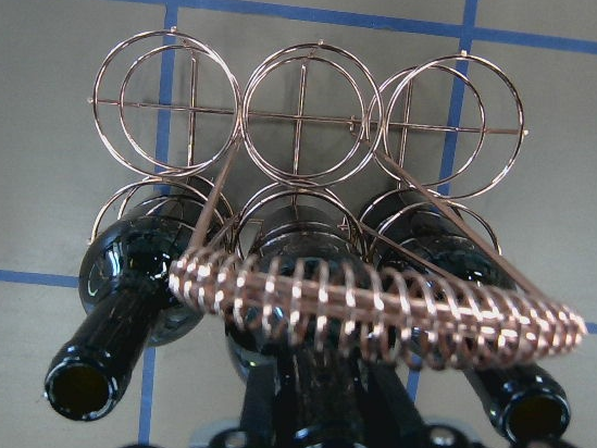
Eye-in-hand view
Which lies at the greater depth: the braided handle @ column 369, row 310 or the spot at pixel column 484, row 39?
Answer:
The spot at pixel column 484, row 39
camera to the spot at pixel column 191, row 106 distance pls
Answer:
40.2 cm
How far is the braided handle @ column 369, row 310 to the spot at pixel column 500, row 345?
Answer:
3.0 cm
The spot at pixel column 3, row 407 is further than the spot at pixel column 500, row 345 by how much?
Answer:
34.3 cm
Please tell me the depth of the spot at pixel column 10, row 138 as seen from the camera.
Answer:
40.3 cm
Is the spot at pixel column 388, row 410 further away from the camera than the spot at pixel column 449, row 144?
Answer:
No
